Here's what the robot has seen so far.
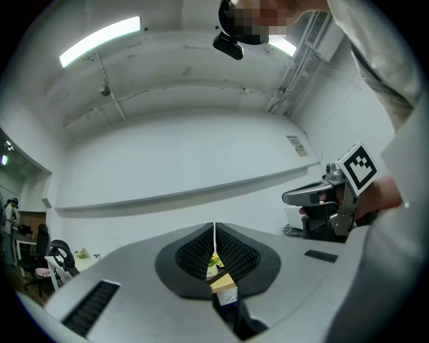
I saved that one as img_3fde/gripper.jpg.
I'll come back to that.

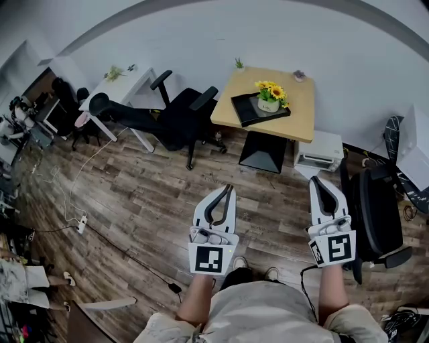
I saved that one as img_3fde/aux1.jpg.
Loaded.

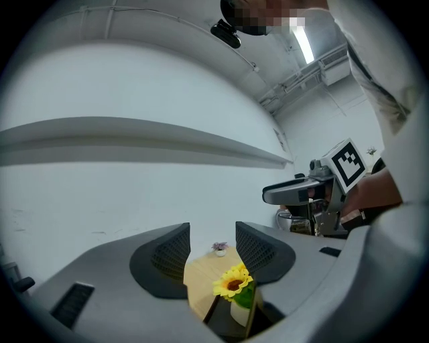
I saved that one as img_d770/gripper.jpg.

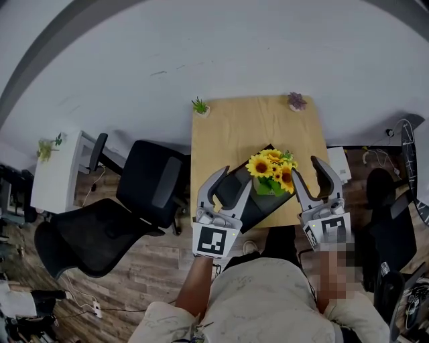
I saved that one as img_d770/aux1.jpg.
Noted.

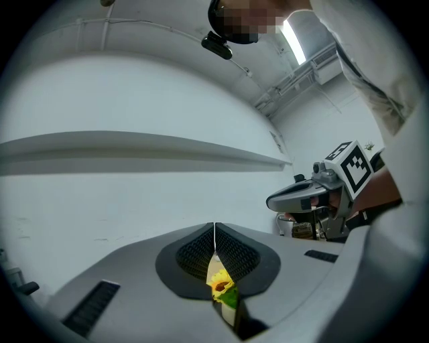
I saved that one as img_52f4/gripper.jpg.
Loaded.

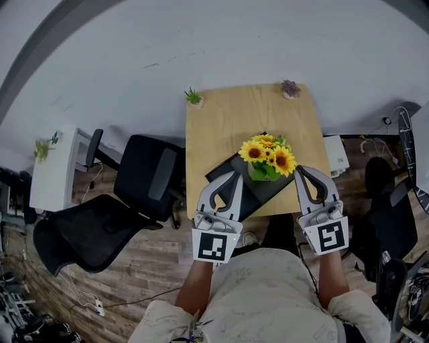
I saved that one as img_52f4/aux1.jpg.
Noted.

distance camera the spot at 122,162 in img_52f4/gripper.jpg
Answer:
45 cm or so.
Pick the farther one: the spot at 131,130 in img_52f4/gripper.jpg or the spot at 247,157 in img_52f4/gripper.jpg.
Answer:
The spot at 247,157 in img_52f4/gripper.jpg is further.
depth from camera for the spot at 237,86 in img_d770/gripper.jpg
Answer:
About 154 cm.
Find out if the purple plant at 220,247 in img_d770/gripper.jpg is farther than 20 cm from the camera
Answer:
Yes
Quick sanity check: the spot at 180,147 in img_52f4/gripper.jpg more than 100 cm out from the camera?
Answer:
No
